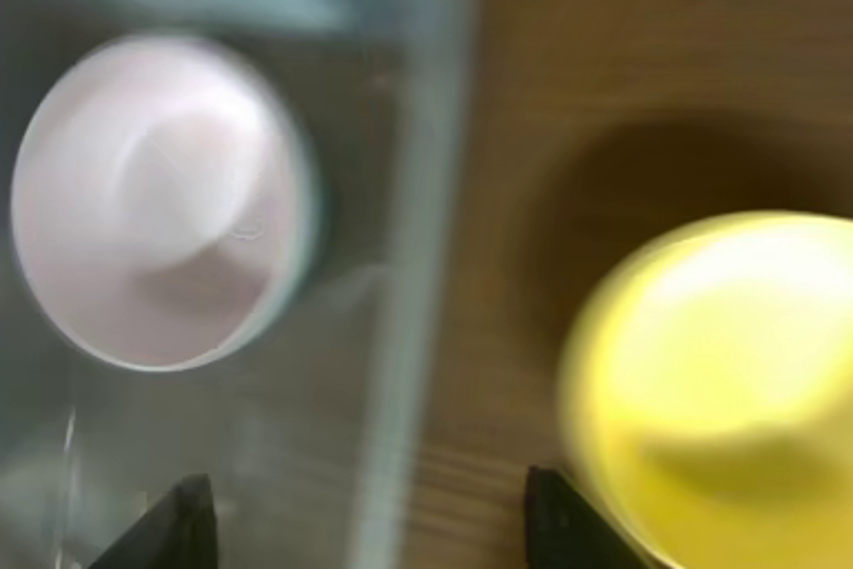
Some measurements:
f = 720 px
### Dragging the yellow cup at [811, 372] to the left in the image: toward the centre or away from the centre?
Toward the centre

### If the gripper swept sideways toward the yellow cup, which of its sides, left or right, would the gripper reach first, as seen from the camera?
Left

